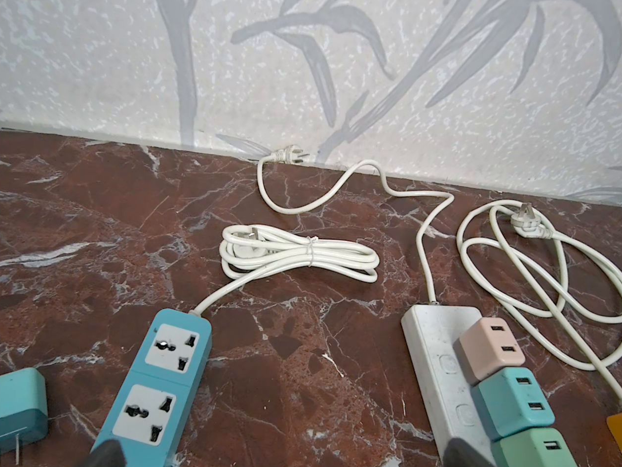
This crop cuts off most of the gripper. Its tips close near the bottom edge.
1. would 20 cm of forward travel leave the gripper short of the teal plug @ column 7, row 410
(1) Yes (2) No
2
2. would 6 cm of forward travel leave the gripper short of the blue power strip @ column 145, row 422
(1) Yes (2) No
1
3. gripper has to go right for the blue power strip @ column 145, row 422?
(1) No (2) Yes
1
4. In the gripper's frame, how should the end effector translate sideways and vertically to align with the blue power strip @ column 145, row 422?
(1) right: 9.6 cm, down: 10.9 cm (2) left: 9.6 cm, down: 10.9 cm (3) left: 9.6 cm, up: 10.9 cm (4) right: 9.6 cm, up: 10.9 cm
2
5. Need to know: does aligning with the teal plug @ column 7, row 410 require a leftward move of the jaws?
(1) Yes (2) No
1
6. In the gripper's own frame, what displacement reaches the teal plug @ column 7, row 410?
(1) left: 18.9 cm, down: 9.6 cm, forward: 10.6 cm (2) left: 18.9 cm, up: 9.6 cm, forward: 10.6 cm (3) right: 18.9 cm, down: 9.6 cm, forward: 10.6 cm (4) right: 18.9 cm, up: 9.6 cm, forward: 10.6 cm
1
